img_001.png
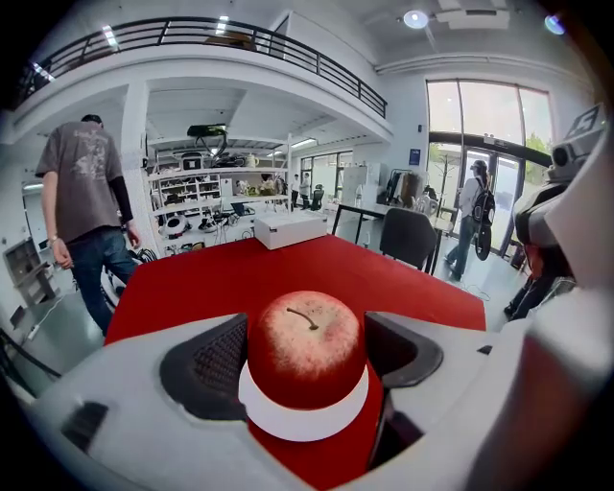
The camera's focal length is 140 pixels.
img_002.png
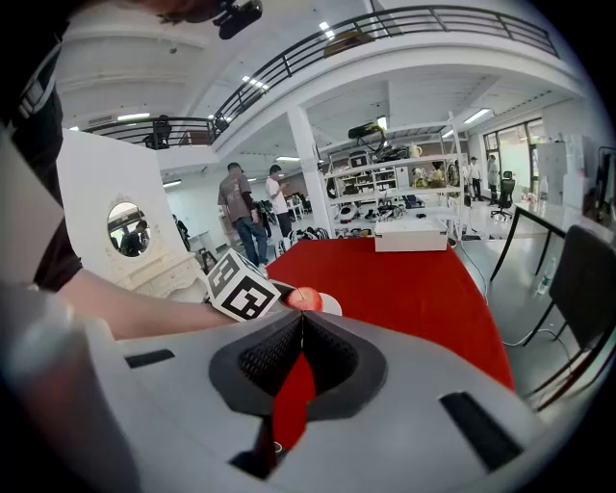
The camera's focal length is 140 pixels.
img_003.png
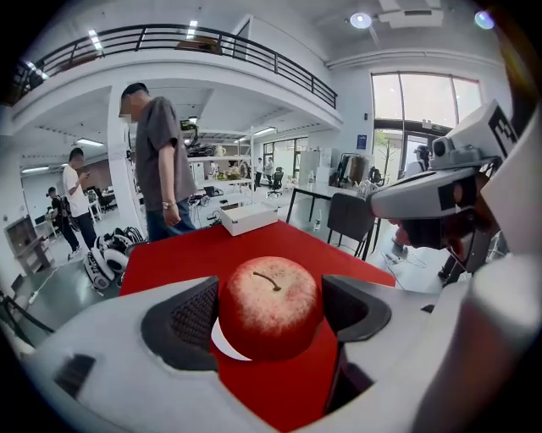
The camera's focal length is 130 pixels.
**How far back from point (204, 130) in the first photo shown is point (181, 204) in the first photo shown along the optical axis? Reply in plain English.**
Point (181, 204) in the first photo shown is 0.38 metres farther back.

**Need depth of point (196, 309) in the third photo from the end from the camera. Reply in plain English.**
That's 0.22 metres.

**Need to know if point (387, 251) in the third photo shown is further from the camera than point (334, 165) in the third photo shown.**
No

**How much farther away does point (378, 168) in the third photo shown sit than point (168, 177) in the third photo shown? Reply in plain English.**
By about 2.57 metres.

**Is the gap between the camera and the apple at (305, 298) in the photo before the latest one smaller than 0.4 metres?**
Yes

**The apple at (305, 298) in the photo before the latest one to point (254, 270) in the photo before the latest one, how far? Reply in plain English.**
Best guess: 0.14 metres.

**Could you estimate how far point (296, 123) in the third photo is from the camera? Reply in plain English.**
The depth is 4.01 metres.

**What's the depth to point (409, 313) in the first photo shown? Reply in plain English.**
0.22 metres, roughly.

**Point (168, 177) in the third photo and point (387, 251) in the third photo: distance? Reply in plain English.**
Looks like 2.56 metres.

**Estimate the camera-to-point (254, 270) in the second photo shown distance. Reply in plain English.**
0.20 metres from the camera.

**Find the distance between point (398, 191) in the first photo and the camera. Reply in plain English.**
Its depth is about 3.30 metres.

